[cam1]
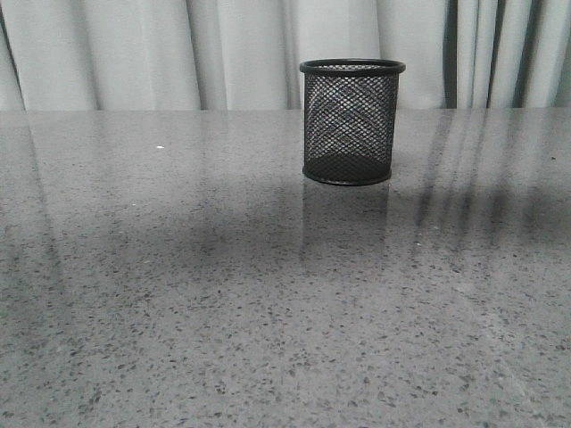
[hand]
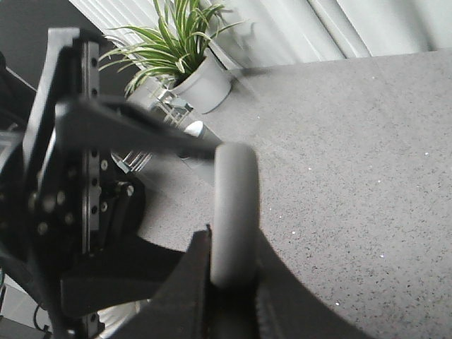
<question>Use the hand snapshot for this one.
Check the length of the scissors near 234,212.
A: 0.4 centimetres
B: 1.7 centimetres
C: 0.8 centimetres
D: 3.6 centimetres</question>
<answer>D</answer>
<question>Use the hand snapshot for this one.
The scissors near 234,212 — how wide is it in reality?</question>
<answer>1.1 centimetres</answer>
